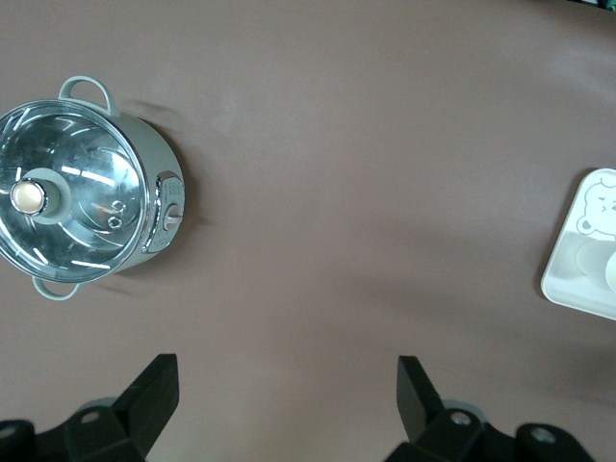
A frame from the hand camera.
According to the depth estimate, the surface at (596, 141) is 56 centimeters from the camera.
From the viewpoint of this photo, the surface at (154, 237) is 51 centimeters away.
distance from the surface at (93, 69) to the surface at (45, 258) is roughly 31 centimeters
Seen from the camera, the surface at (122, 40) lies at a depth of 58 centimeters.
